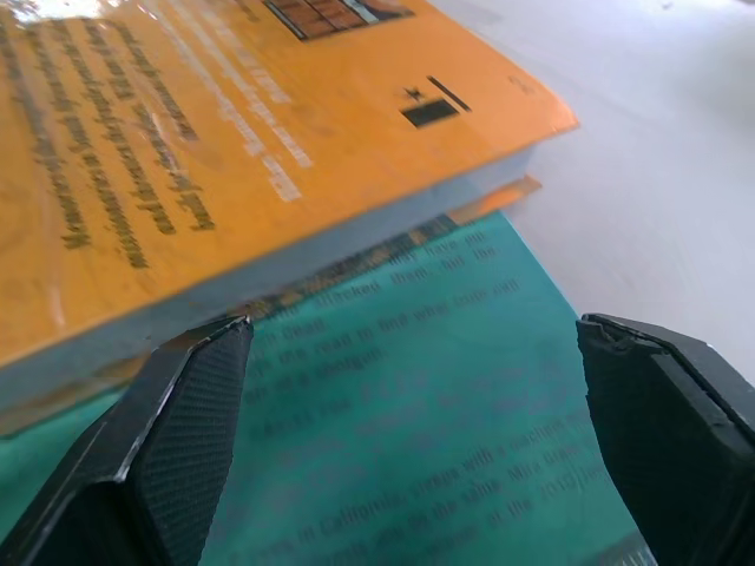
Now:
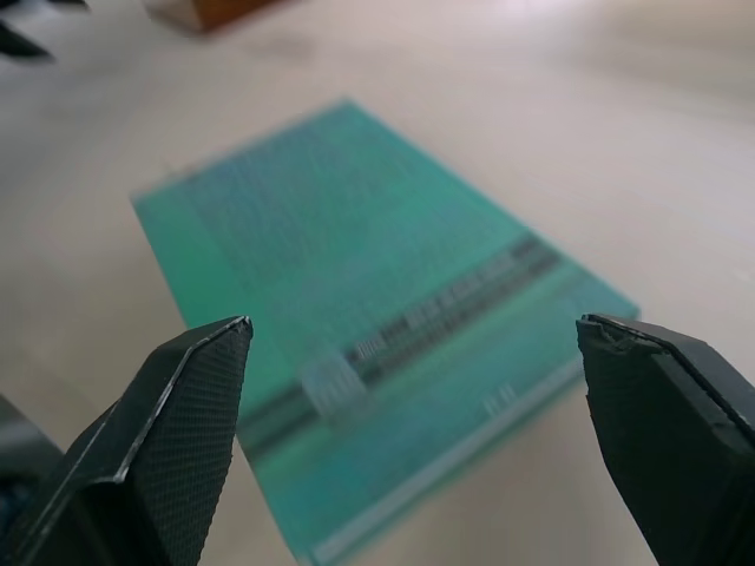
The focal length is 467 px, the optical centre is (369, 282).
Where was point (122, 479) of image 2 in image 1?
on the gripper
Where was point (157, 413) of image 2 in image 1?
on the gripper
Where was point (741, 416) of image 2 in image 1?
on the gripper
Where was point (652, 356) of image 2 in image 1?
on the gripper
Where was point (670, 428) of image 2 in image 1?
on the gripper
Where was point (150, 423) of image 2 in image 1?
on the gripper
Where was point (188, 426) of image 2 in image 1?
on the gripper
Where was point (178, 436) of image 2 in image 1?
on the gripper
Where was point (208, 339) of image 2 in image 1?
on the gripper
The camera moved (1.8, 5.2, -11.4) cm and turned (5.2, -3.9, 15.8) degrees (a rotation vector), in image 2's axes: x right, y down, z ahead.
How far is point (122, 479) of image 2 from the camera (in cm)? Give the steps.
Match in image 1: it moves with the camera, so can't triangulate
Depth by eye ≈ 5.5 cm
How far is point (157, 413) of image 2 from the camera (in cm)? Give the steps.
Match in image 1: it moves with the camera, so can't triangulate
Depth by eye ≈ 6.3 cm
